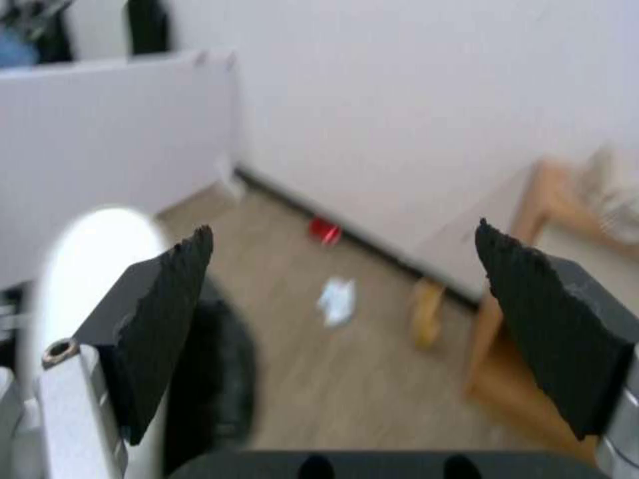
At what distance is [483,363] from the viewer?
85.4cm

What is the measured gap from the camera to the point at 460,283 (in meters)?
1.085

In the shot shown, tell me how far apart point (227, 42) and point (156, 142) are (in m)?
0.435

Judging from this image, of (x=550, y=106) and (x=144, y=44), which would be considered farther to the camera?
(x=144, y=44)

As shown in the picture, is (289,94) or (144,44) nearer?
(289,94)

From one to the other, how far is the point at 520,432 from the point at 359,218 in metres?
0.686

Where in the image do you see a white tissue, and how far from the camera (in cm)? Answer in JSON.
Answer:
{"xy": [337, 301], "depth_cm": 99.5}

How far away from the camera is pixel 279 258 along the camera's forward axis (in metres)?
1.122

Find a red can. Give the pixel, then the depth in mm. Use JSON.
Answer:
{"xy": [324, 231], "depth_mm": 1209}

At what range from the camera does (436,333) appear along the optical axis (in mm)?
922

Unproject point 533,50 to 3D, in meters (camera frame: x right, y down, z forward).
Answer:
(0.522, -0.354, 0.789)

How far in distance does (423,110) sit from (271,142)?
613 mm

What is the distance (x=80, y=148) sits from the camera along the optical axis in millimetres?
866

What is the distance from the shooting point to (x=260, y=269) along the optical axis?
1.068m

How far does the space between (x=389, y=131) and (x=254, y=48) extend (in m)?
0.574

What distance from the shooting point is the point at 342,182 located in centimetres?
120.0

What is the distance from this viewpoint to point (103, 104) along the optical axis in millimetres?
887

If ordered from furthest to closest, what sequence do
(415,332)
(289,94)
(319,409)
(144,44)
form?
(144,44) > (289,94) > (415,332) > (319,409)

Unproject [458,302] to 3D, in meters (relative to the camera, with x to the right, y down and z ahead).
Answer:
(0.470, 0.157, 1.108)
